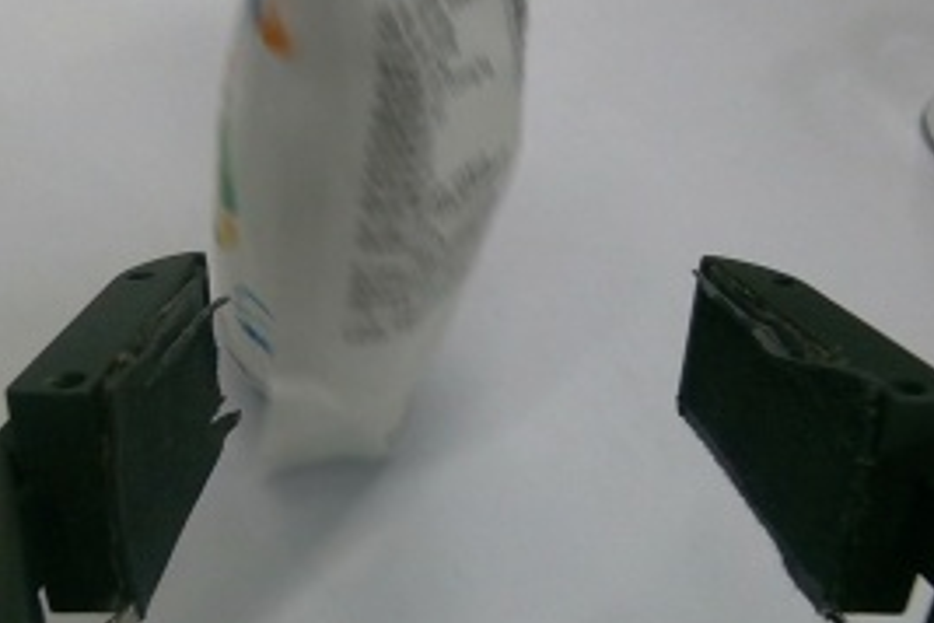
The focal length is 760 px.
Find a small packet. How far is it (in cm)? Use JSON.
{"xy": [379, 50], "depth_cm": 10.8}
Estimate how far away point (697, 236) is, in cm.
25.9
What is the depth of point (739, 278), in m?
0.096
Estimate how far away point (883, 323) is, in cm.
25.0
